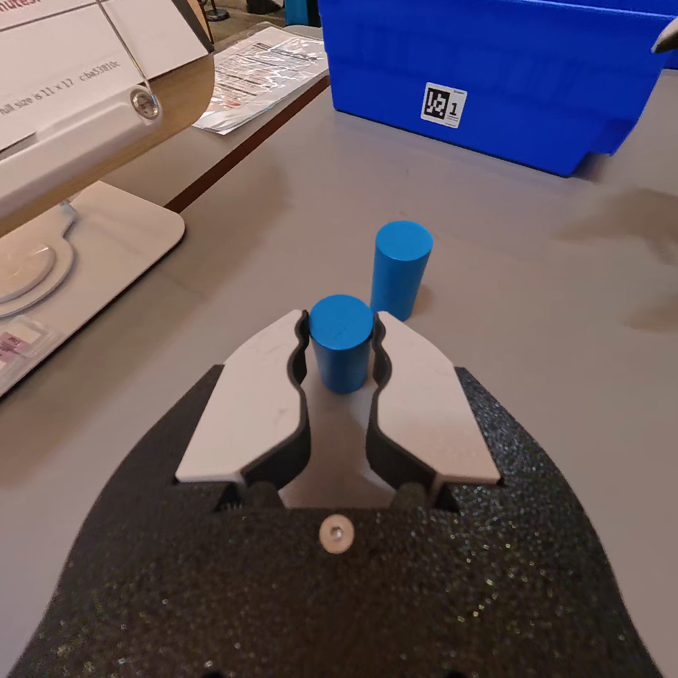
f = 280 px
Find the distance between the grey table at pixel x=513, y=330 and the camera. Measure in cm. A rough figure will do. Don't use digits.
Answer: nineteen centimetres
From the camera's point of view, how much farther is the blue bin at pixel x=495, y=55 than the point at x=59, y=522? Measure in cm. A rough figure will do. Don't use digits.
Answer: eight centimetres
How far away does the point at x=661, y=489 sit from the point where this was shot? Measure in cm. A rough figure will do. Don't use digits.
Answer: fourteen centimetres
